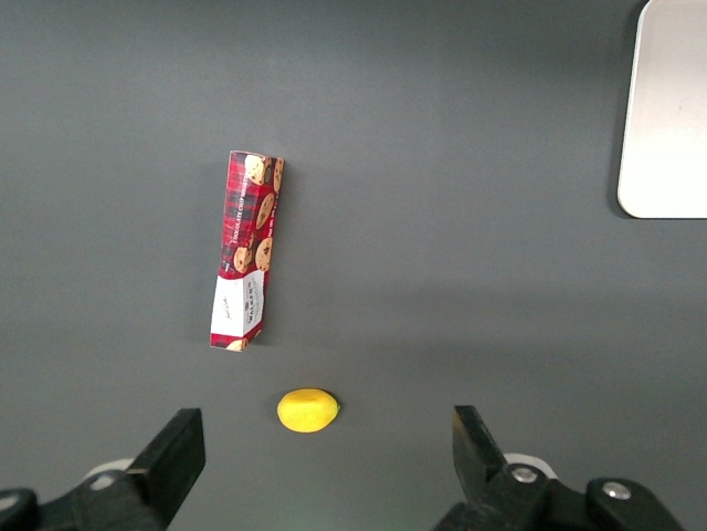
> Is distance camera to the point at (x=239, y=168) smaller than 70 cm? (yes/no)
Yes.
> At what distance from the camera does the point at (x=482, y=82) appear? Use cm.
52.1 cm.
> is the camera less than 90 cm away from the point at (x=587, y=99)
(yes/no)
Yes.
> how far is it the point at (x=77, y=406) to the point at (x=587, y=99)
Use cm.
79.2 cm.
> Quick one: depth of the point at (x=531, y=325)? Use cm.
58.2 cm.
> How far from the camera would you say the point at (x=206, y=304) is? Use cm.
57.2 cm.
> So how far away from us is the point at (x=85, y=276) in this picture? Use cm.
56.4 cm.
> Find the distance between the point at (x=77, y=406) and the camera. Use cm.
60.0 cm.
